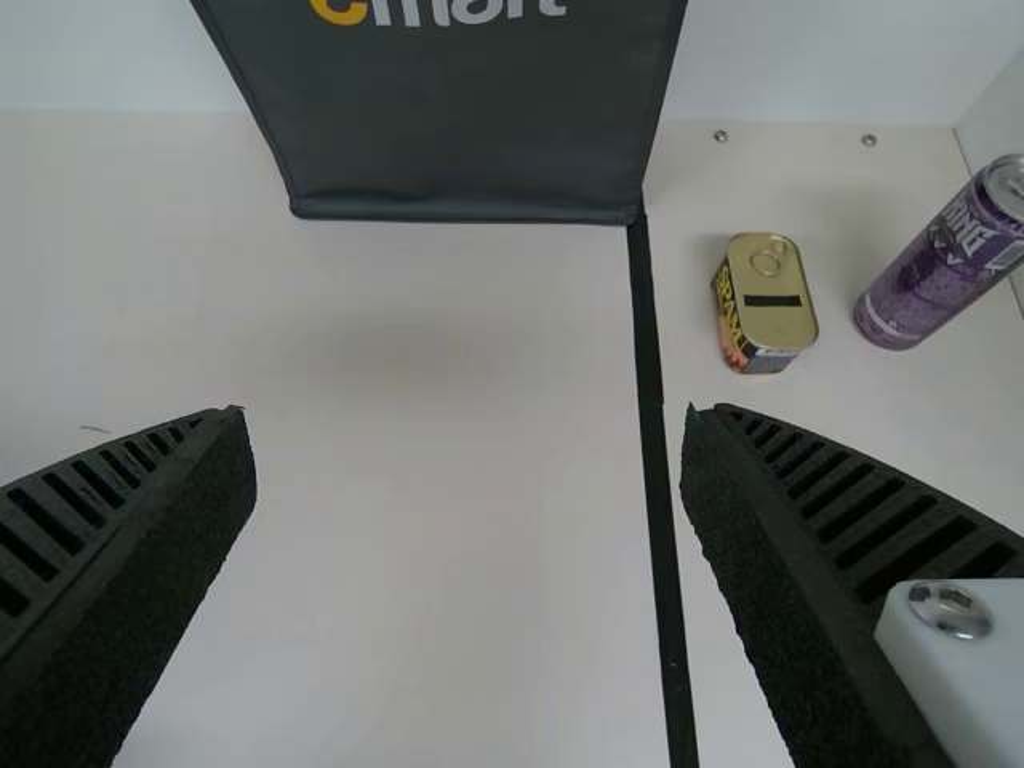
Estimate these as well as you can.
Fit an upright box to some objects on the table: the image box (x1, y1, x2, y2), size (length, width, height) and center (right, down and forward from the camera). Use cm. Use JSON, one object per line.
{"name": "rectangular tin can", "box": [712, 234, 819, 374], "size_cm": [10.7, 6.5, 4.2], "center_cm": [18.8, -5.8, 48.1]}

